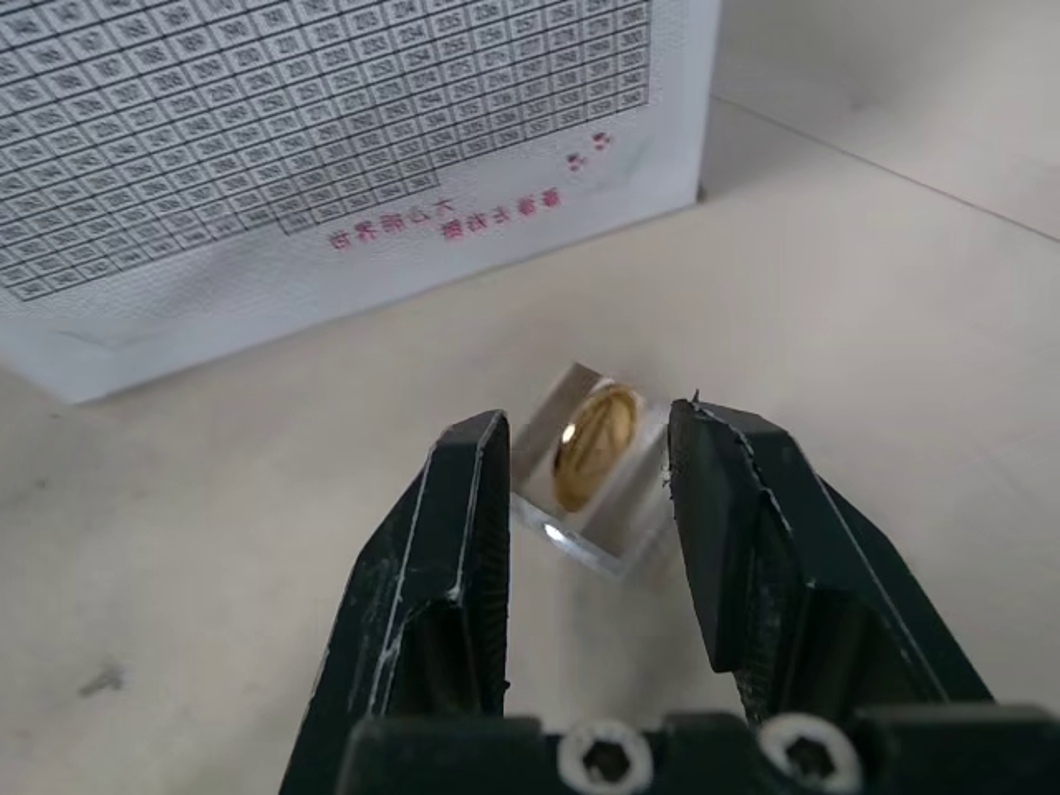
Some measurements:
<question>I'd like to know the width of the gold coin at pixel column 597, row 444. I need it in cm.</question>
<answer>1.2</answer>
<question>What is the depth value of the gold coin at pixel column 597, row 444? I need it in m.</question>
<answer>0.124</answer>
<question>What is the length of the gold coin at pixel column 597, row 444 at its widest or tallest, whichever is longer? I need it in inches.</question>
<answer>1.0</answer>
